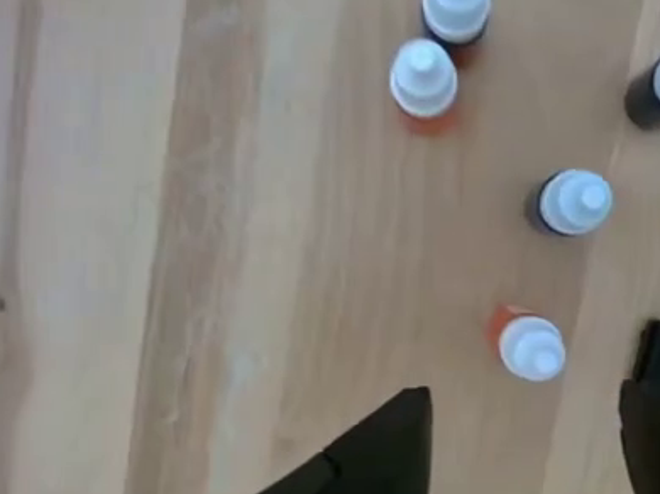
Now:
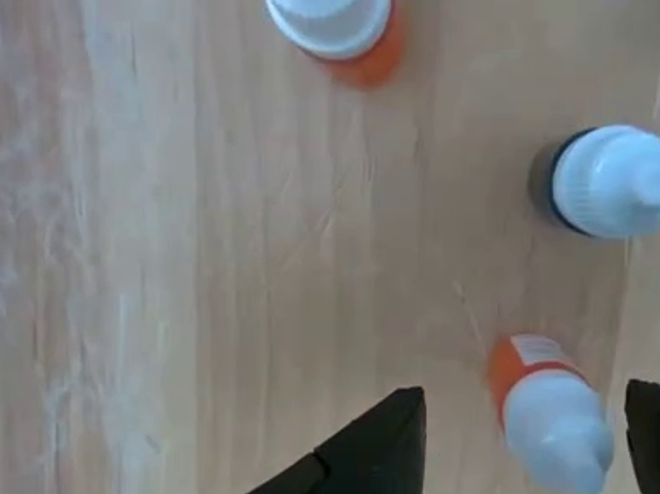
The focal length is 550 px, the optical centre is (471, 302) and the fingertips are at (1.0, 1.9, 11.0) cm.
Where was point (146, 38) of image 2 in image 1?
[297, 94]
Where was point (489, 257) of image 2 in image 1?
[496, 250]
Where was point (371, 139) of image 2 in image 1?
[429, 169]
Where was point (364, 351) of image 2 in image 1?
[407, 310]
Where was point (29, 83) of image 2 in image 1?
[221, 114]
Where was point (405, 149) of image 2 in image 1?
[450, 178]
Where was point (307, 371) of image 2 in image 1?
[367, 321]
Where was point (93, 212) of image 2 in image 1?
[245, 199]
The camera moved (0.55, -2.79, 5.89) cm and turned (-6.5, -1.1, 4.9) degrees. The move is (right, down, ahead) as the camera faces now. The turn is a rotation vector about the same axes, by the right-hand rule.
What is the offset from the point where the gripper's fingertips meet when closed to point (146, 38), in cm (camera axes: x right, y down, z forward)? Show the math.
Match in image 1: (297, 94)
Lens distortion: small
Without the rotation = (297, 94) rotated by (6.5, 1.1, -4.9) degrees = (280, 37)
Parallax in x = 280 - 146 = 134 px
Pixels from centre = 280 - 471 = -191 px
Depth = (focal length * move right - pixels from centre * move ahead) / parallax = (550 * 0.55 - (-191) * 5.89) / 134 = (302.5 - (-1124.99)) / 134 = 1427.49 / 134 = 10.7 cm
Right of the camera = (x - centre x) * depth / focal length = (146 - 471) * 10.7 / 550 = -6.3 cm
Down from the camera = (y - centre y) * depth / focal length = (38 - 302) * 10.7 / 550 = -5.1 cm
Offset = (right, down, depth) - fingertips = (-6.3, -5.1, 10.7) - (1.0, 1.9, 11.0) = (-7.3, -7.0, -0.3) cm
Would closing now pinch that exact spot? no
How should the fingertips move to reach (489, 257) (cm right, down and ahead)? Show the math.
Match in image 1: (496, 250)
Lens distortion: small
Without the rotation = (496, 250) rotated by (6.5, 1.1, -4.9) degrees = (500, 184)
Parallax in y = 184 - 257 = -73 px
Pixels from centre = 184 - 302 = -118 px
Depth = (focal length * move down - pixels from centre * move ahead) / parallax = (550 * (-2.79) - (-118) * 5.89) / (-73) = (-1534.5 - (-695.02)) / (-73) = -839.48 / (-73) = 11.5 cm
Right of the camera = (x - centre x) * depth / focal length = (489 - 471) * 11.5 / 550 = 0.4 cm
Down from the camera = (y - centre y) * depth / focal length = (257 - 302) * 11.5 / 550 = -0.9 cm
Offset = (right, down, depth) - fingertips = (0.4, -0.9, 11.5) - (1.0, 1.9, 11.0) = (-0.6, -2.8, 0.5) cm
Would closing now pinch that exact spot? no
